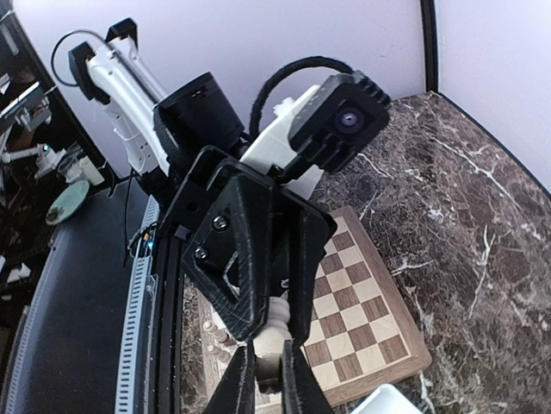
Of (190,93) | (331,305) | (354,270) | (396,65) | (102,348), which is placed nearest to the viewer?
(190,93)

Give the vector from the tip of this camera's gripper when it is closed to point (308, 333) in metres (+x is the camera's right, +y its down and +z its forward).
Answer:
(0.016, -0.001, 0.019)

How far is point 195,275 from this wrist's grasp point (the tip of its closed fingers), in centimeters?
7.2

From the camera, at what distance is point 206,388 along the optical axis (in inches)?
14.20

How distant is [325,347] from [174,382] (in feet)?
0.79

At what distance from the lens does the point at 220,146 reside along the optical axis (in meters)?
0.22

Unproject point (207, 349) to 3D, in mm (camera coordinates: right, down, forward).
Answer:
(-86, 202, 382)

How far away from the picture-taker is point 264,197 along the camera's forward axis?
144mm

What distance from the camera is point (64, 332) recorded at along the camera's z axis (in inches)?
19.40

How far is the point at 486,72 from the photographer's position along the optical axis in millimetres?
487

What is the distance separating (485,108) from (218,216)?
708 millimetres

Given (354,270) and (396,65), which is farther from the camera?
(396,65)

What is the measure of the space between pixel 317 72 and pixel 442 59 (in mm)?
363

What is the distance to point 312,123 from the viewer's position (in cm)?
14.1

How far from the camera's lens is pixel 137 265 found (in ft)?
1.87

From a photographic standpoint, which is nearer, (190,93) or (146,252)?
(190,93)

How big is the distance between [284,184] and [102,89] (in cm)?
29.6

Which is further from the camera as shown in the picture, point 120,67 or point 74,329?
point 74,329

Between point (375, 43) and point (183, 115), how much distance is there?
684 millimetres

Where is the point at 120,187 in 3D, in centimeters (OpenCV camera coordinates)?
(-44.6, -6.1, 81.7)

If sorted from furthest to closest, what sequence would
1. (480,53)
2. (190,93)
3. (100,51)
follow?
(480,53)
(100,51)
(190,93)

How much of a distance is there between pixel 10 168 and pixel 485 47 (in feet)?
13.63

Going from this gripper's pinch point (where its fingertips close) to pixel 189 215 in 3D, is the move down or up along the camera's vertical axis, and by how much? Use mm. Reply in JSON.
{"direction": "up", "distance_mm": 47}

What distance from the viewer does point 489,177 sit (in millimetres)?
457

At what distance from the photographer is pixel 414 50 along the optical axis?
0.68 meters

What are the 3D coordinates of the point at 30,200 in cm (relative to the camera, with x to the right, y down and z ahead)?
(-294.2, -8.9, 284.8)

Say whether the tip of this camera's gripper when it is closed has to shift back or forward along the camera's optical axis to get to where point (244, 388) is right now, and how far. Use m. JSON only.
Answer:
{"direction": "back", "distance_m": 0.026}
